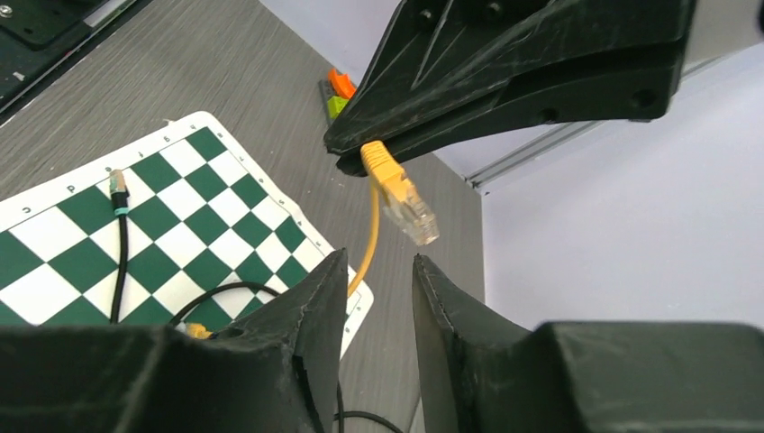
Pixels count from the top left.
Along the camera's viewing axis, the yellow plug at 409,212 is 118 millimetres out.
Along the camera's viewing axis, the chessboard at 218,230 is 432 millimetres out.
